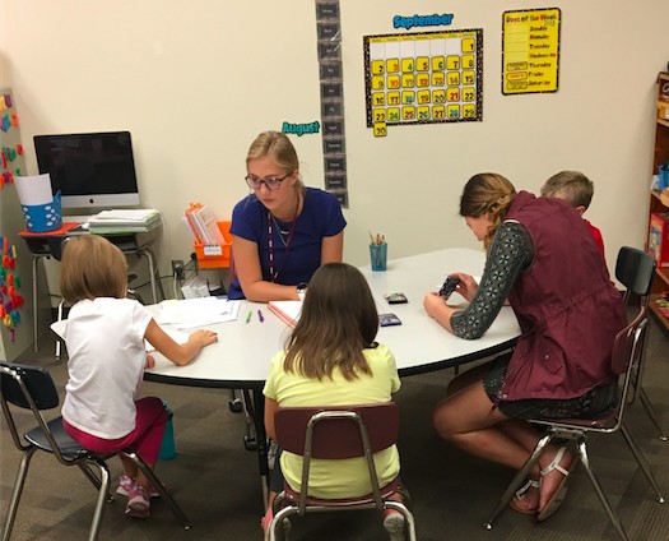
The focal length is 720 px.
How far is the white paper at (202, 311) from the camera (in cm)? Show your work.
Opposite edges: (154, 317), (239, 310)
Physical size ≈ 30.1 cm
Size in pixels = √((239 − 154)² + (317 − 310)²) = 85 px
Distance = focal length × physical size / size in pixels = 720 × 30.1 / 85 = 255.0 cm
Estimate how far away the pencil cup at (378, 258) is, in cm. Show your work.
Opposite edges: (378, 244), (378, 271)
Physical size ≈ 11.2 cm
Size in pixels = 271 − 244 = 27 px
Distance = focal length × physical size / size in pixels = 720 × 11.2 / 27 = 298.7 cm
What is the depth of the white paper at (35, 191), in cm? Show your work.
Opposite edges: (16, 190), (52, 190)
Physical size ≈ 20.6 cm
Size in pixels = 52 − 16 = 36 px
Distance = focal length × physical size / size in pixels = 720 × 20.6 / 36 = 412.0 cm
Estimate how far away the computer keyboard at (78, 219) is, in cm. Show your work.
Opposite edges: (62, 217), (91, 216)
Physical size ≈ 17.8 cm
Size in pixels = √((91 − 62)² + (217 − 216)²) = 29 px
Distance = focal length × physical size / size in pixels = 720 × 17.8 / 29 = 441.9 cm
